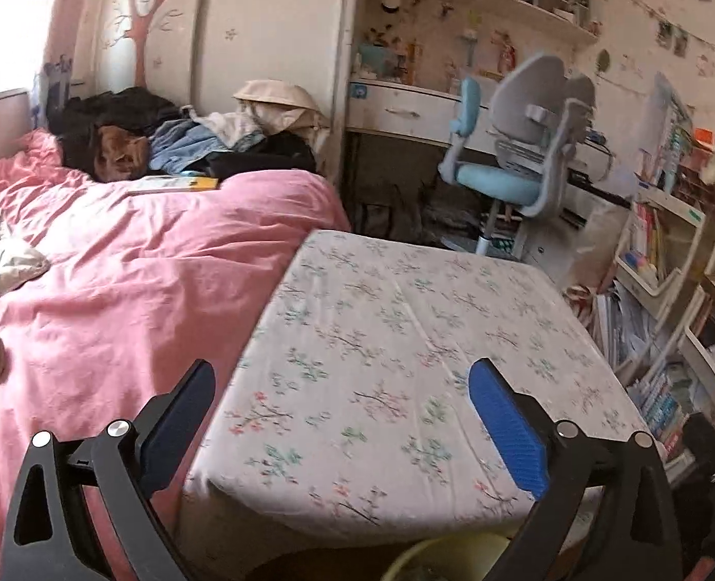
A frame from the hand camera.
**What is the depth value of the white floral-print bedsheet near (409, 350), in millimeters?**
Maybe 353 mm.

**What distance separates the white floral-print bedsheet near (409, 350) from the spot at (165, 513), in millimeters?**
My estimate is 297 mm.

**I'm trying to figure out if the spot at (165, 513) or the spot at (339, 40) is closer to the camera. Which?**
The spot at (165, 513) is closest.

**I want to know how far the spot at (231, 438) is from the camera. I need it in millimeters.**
The spot at (231, 438) sits about 221 mm away.

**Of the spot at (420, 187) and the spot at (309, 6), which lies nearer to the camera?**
The spot at (309, 6), I think.

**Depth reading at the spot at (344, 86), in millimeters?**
Looks like 942 mm.

